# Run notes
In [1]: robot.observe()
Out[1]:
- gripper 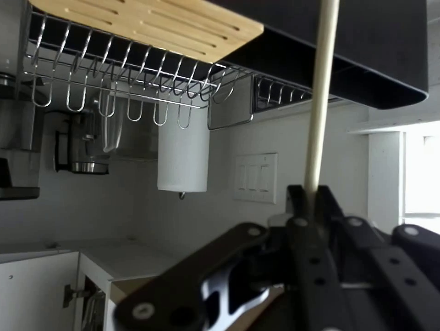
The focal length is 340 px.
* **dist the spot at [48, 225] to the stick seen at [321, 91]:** 1541 mm.
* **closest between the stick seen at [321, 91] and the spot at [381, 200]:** The stick seen at [321, 91].
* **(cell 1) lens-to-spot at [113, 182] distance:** 1571 mm.
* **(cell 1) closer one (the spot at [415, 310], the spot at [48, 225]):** The spot at [415, 310].
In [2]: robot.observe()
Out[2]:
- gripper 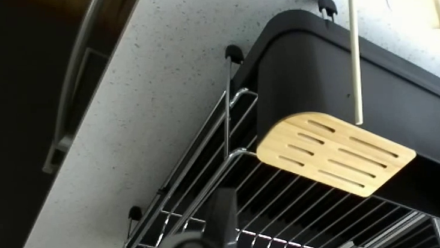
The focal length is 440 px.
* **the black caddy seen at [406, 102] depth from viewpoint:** 369 mm.
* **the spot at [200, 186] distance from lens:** 512 mm.
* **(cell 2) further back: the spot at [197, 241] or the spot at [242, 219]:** The spot at [242, 219].
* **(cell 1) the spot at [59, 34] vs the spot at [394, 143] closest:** The spot at [59, 34].
